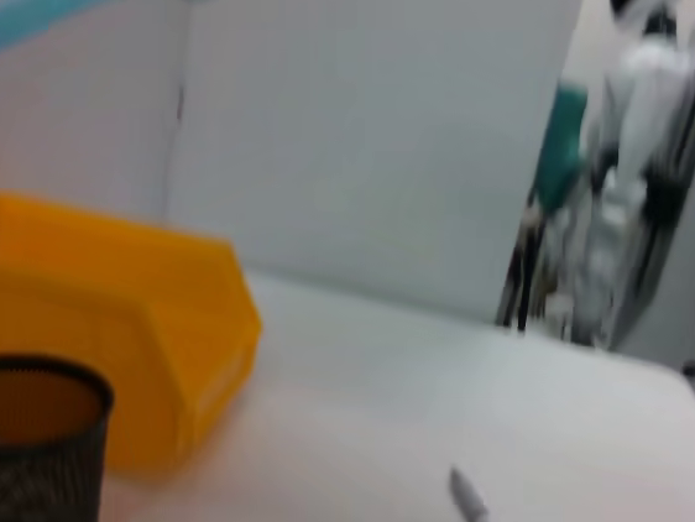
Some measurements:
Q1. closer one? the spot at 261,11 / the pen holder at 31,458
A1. The pen holder at 31,458.

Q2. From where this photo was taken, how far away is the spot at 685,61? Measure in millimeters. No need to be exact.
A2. ~1809 mm.

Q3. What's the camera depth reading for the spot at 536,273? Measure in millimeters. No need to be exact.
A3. ~2325 mm.

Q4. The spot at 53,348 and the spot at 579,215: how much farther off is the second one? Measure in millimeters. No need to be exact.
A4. ~1697 mm.

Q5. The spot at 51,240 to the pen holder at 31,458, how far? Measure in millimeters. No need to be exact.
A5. ~294 mm.

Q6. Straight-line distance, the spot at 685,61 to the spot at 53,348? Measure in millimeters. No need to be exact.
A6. ~1766 mm.

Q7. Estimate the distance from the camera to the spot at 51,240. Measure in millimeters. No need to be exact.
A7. ~561 mm.

